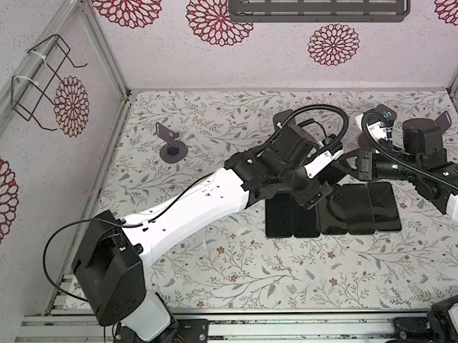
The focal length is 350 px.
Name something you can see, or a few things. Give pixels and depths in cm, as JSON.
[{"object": "black phone on purple stand", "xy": [279, 217], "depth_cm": 92.5}, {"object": "far left grey stand", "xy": [174, 150], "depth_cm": 106.4}]
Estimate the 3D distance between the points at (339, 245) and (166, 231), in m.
0.557
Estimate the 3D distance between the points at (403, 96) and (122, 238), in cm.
104.5
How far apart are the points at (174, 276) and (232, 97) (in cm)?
60.7
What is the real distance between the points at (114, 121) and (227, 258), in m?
0.662
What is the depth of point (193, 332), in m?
0.755
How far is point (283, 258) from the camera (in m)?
0.867
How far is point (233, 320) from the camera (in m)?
0.788
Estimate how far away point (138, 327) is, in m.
0.582
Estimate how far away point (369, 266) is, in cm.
85.6
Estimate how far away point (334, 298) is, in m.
0.810
